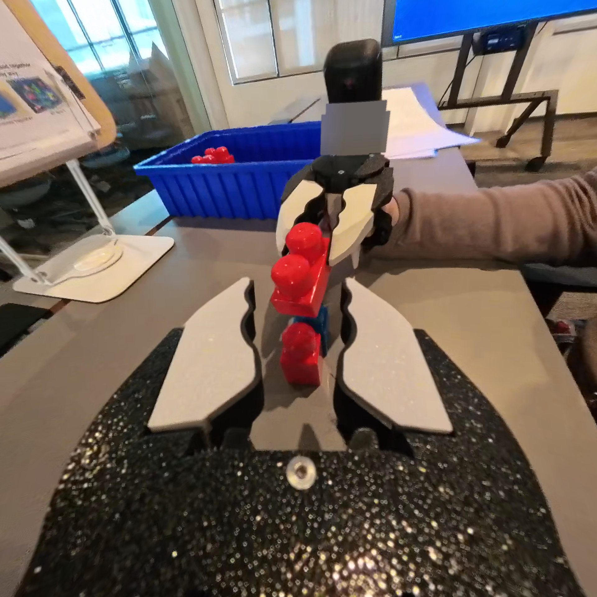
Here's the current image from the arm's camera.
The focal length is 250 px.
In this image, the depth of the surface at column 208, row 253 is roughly 0.413 metres.
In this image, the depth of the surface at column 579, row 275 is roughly 0.368 metres.
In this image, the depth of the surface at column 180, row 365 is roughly 0.077 metres.
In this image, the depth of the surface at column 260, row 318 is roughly 0.293 metres.
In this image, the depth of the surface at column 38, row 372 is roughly 0.277 metres.
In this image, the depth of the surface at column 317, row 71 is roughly 3.257 metres.
